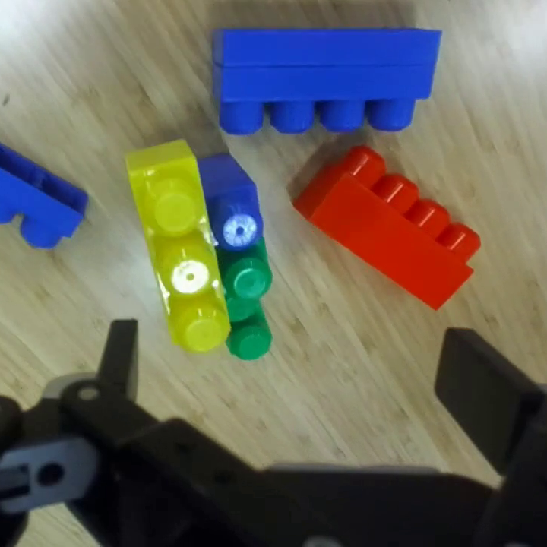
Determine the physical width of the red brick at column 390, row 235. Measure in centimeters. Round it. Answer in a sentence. A gripper closing on the red brick at column 390, row 235 needs an opening of about 5 cm.
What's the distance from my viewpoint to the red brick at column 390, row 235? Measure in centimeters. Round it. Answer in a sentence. The camera is separated from the red brick at column 390, row 235 by 37 cm.
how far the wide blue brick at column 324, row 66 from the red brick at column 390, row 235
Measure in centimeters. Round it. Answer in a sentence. Going straight from the wide blue brick at column 324, row 66 to the red brick at column 390, row 235 covers 12 cm.
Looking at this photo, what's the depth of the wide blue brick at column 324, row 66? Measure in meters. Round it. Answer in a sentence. Along the camera's viewing axis, the wide blue brick at column 324, row 66 is 0.31 m out.
